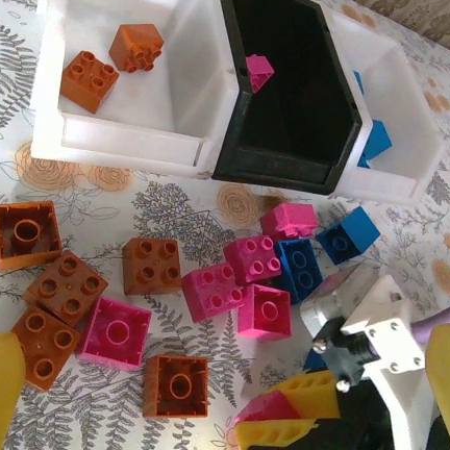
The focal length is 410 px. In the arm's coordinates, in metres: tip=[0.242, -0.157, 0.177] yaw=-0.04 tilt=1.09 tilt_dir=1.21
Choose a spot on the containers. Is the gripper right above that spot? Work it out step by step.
Containers: at (129, 144)
Where the gripper would land: (68, 405)
Error right in the image ≈ 0.003 m
Error up in the image ≈ 0.147 m
Image right, in the arm's axes = (cos(yaw), sin(yaw)) = (cos(-0.04), sin(-0.04)) = (0.999, -0.040)
Image up, in the arm's axes = (-sin(yaw), cos(yaw)) = (0.040, 0.999)
Move = error right · image right + error up · image up = 0.003 · (0.999, -0.040) + 0.147 · (0.040, 0.999) = (0.009, 0.147) m
Target = tip + move = (0.242, -0.157) + (0.009, 0.147) = (0.251, -0.010) m
Distance to move = √(0.009² + 0.147²) = 0.147 m
Lined up (within 0.02 m)? 0.147 ≥ 0.02, so no
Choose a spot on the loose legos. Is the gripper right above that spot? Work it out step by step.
Loose legos: at (223, 283)
Where the gripper would land: (68, 405)
Error right in the image ≈ 0.083 m
Error up in the image ≈ 0.075 m
Image right, in the arm's axes = (cos(yaw), sin(yaw)) = (cos(-0.04), sin(-0.04)) = (0.999, -0.040)
Image up, in the arm's axes = (-sin(yaw), cos(yaw)) = (0.040, 0.999)
Move = error right · image right + error up · image up = 0.083 · (0.999, -0.040) + 0.075 · (0.040, 0.999) = (0.086, 0.072) m
Target = tip + move = (0.242, -0.157) + (0.086, 0.072) = (0.328, -0.085) m
Distance to move = √(0.086² + 0.072²) = 0.112 m
Lined up (within 0.02 m)? 0.112 ≥ 0.02, so no
